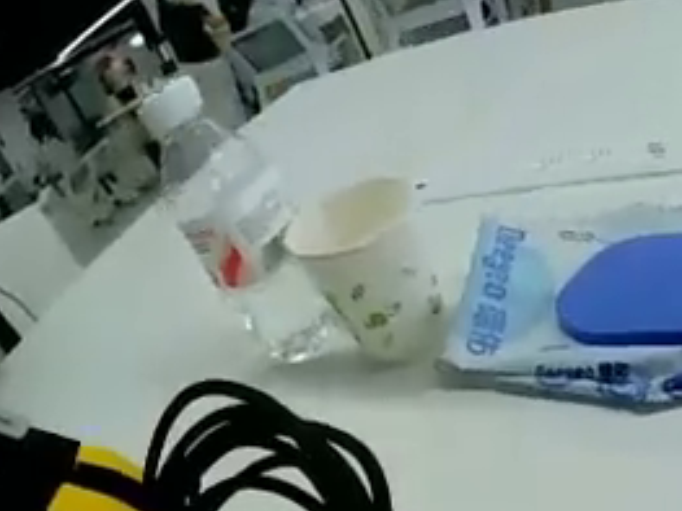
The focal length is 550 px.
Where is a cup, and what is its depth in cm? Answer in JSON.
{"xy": [385, 294], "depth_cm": 26.1}
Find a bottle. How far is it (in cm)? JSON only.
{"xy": [221, 190], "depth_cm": 26.9}
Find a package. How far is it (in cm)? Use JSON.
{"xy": [512, 346], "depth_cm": 25.7}
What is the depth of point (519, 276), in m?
0.280
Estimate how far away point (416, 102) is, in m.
0.654
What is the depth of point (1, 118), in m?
4.143
